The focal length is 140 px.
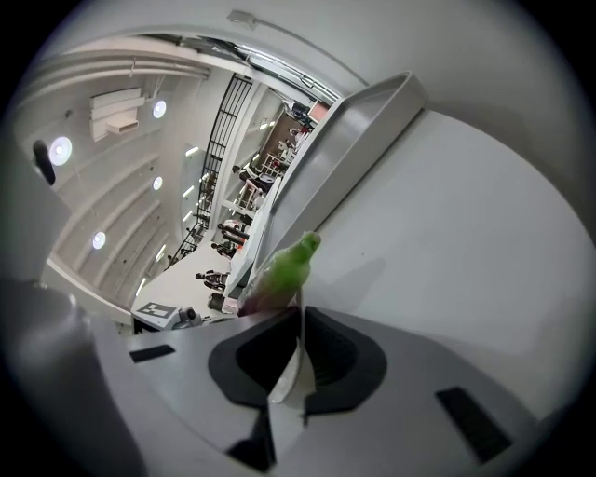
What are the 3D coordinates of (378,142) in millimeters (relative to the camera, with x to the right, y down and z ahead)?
(86, -106, 125)

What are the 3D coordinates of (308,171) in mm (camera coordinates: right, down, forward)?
(20, -160, 317)

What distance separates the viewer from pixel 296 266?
9.8cm

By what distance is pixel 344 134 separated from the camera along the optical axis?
0.22m

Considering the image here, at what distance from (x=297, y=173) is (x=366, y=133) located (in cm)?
27.4

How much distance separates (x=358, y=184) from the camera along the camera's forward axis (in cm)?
15.7

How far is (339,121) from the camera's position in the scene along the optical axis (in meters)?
0.27

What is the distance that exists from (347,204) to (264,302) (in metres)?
0.14

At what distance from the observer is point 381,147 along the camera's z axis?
0.13 m

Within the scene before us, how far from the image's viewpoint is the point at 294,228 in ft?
0.63

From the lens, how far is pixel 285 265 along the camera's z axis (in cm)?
9.7

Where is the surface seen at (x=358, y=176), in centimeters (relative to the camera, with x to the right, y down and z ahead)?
(6.8, -7.3, 15.0)

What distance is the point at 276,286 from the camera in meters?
0.10

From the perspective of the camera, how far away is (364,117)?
18.0 centimetres
